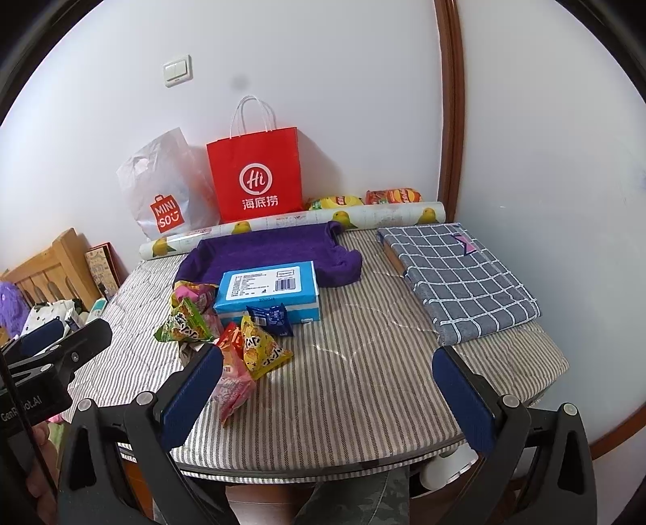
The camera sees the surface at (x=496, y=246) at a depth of 0.564 meters.
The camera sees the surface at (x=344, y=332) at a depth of 0.352 meters.
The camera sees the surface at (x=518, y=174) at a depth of 0.425 meters.
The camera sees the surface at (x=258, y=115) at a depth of 0.563 meters.
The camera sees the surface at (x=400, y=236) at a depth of 0.518 meters.
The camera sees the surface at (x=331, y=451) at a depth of 0.215 meters.
